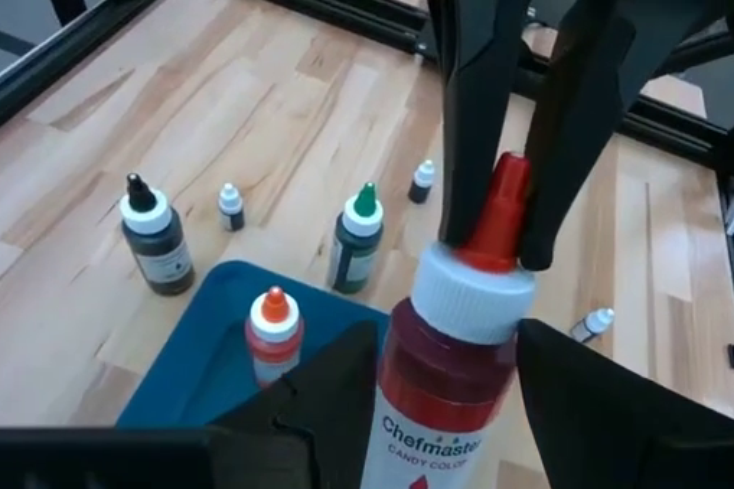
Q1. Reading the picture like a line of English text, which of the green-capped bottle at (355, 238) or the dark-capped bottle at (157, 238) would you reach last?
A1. the green-capped bottle

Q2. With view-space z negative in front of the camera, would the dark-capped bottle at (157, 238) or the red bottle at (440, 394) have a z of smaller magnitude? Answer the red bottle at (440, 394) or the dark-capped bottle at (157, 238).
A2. the red bottle

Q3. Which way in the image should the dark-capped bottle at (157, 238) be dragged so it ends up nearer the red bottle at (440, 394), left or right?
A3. right

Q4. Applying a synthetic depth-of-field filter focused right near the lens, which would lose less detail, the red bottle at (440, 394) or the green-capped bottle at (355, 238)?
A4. the red bottle

